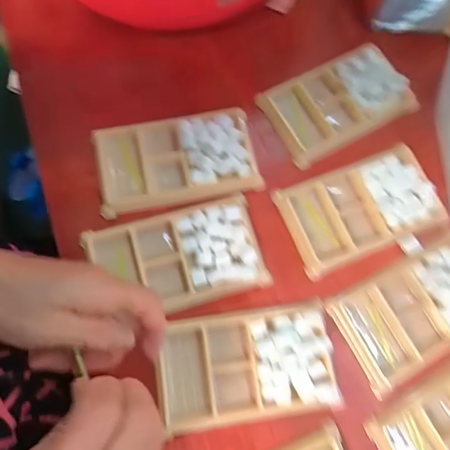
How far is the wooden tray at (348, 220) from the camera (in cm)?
31.7
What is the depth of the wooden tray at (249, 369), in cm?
27.5
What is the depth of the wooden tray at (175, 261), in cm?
29.4
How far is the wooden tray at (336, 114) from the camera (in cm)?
33.8
